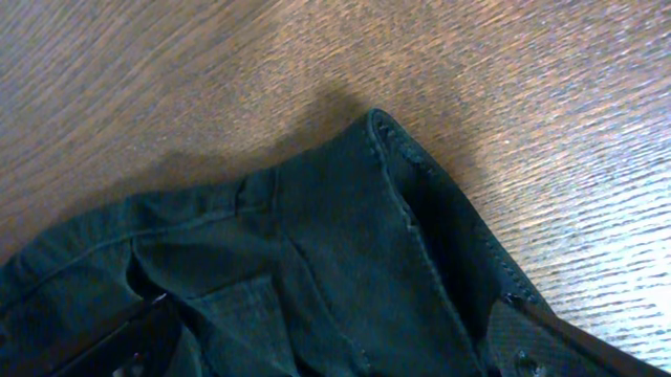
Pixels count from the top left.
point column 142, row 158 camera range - 14.1 centimeters
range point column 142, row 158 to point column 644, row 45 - 16.7 centimeters
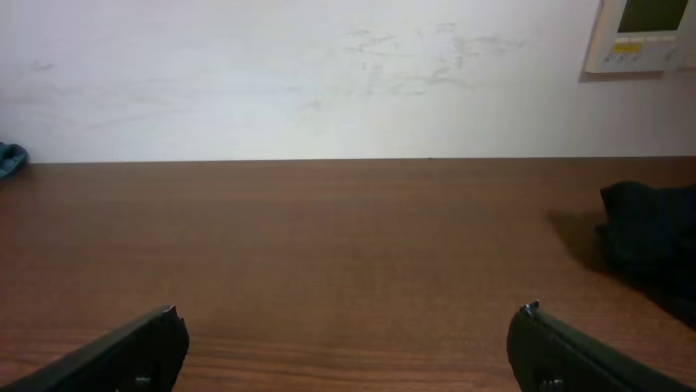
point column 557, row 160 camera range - 60.0 centimeters
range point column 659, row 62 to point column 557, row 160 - 19.1 centimeters
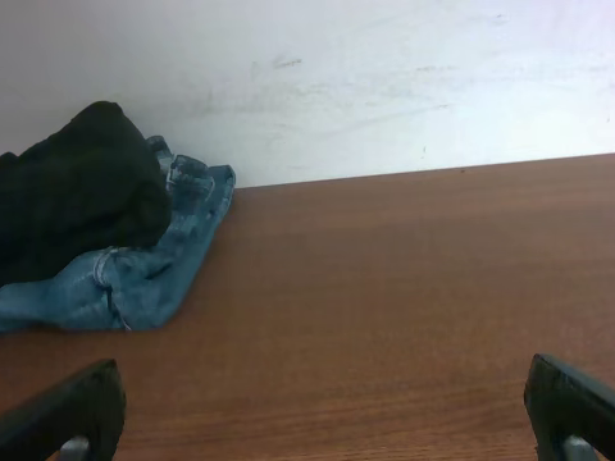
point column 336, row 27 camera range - 52.5 centimeters
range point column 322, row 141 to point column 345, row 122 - 4.3 centimeters
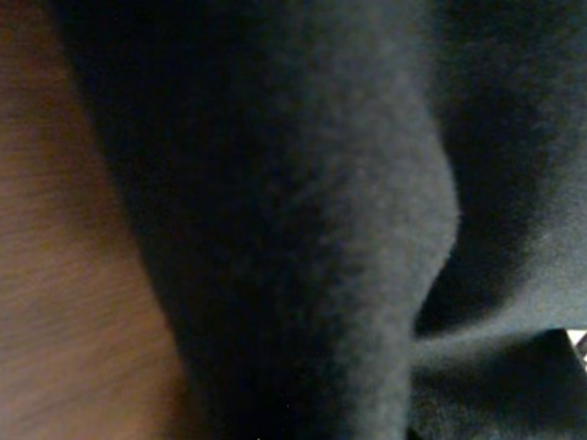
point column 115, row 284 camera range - 9.9 centimeters
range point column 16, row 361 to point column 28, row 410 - 1.4 centimeters
